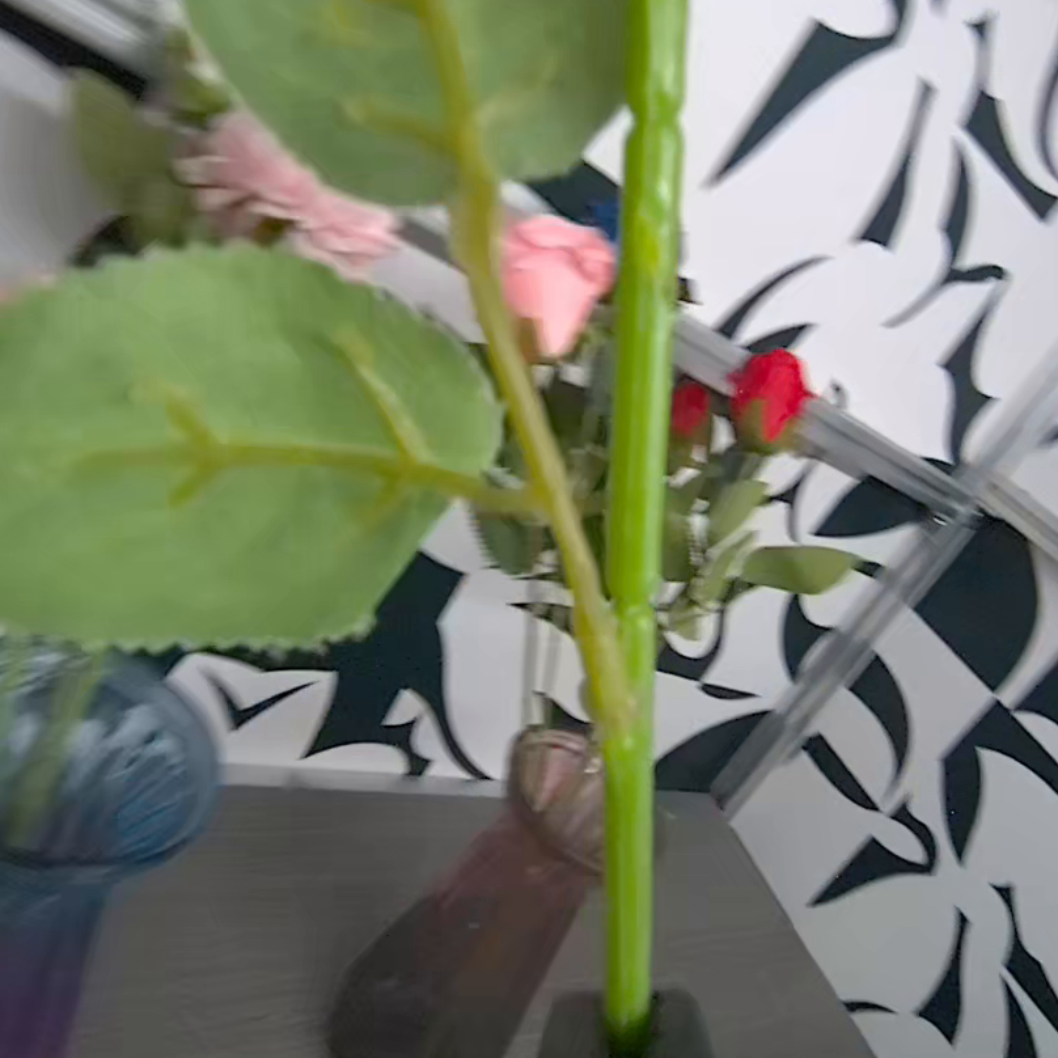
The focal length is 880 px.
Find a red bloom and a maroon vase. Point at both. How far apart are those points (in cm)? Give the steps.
Red bloom: at (771, 394), depth ≈ 53.3 cm
Maroon vase: at (440, 989), depth ≈ 48.1 cm
Offset across the image ≈ 36.8 cm
Depth offset = 53.3 − 48.1 = 5.2 cm
Total distance = √(offset across the image² + depth offset²) = √(36.8² + 5.2²) = 37.2 cm
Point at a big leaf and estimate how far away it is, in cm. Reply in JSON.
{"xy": [160, 460], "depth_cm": 7.6}
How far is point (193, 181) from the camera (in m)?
0.323
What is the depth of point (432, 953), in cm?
48.4
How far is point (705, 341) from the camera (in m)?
0.625
